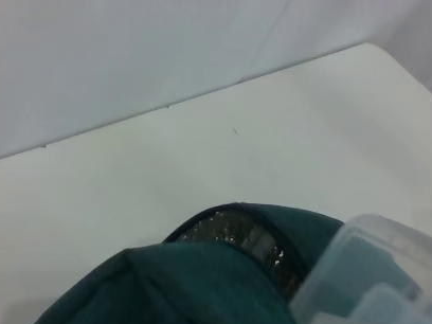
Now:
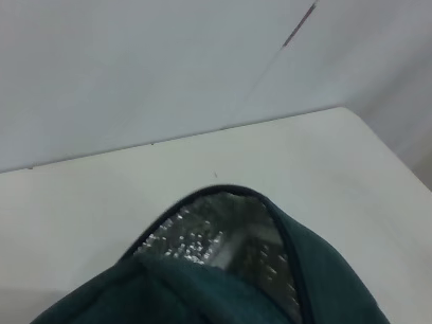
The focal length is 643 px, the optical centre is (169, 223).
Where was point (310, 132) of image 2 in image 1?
[333, 75]
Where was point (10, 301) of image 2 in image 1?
[34, 285]
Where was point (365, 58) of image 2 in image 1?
out of view
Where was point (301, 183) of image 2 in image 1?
[326, 131]
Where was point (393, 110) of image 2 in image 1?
[422, 39]
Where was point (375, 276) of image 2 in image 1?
[409, 221]
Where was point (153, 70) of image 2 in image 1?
[158, 32]
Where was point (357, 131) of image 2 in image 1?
[383, 68]
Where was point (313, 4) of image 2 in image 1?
out of view
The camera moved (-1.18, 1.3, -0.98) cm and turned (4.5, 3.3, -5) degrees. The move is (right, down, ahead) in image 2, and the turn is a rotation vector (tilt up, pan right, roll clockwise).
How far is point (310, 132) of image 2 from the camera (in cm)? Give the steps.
In image 1: (333, 75)
Lens distortion: small
Without the rotation = (333, 75) rotated by (-4.5, -3.3, 5) degrees = (302, 142)
Shift in y = 142 - 132 = 10 px
Pixels from centre = 142 - 223 = -81 px
Depth = (focal length · move down - pixels from centre · move ahead) / shift = (643 · 1.3 - (-81) · (-0.98)) / 10 = (835.9 - 79.38) / 10 = 756.52 / 10 = 75.7 cm
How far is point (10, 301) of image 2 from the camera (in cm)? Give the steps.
In image 1: (34, 285)
Lens distortion: small
Without the rotation = (34, 285) rotated by (-4.5, -3.3, 5) degrees = (-14, 324)
Shift in x = -14 - 10 = -24 px
Pixels from centre = -14 - 169 = -183 px
Depth = (focal length · move right - pixels from centre · move ahead) / shift = (643 · (-1.18) - (-183) · (-0.98)) / (-24) = (-758.74 - 179.34) / (-24) = -938.08 / (-24) = 39.1 cm
